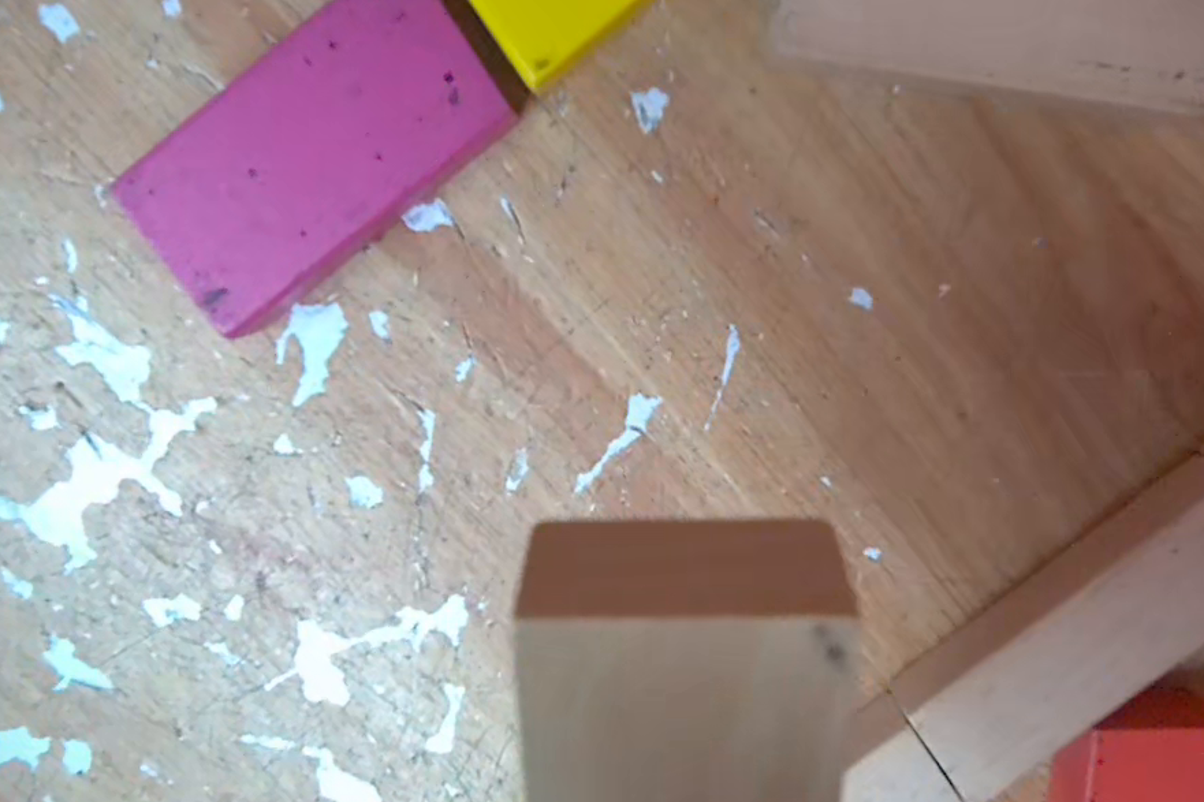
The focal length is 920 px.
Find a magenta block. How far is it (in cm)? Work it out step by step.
Location: (368, 104)
Edges: (169, 267), (461, 30)
Size in pixels = √((461 − 169)² + (267 − 30)²) = 376 px
Physical size ≈ 5.9 cm
Distance = focal length × physical size / size in pixels = 920 × 5.9 / 376 = 14.4 cm
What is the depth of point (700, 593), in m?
0.071
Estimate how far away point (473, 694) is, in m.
0.185
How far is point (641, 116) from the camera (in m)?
0.162
